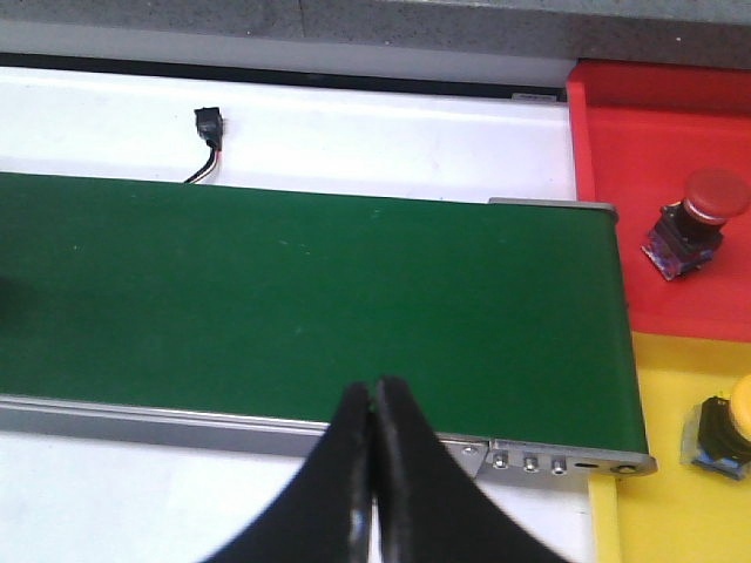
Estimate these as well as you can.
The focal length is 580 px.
Question: To get to the yellow tray at (684, 513), what vertical direction in the photo does the red button at (718, 192) need to move in? Return JSON.
Answer: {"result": "down"}

Question: is the robot hand on the right or left of the red button at (718, 192) in this shot? Return JSON.
Answer: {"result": "left"}

Question: to avoid bumping into the yellow tray at (684, 513), should the gripper go left or right? Return JSON.
Answer: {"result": "left"}

Question: If someone slid the red button at (718, 192) over to the yellow button at (742, 389), would it travel up or down in the frame? Return JSON.
Answer: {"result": "down"}

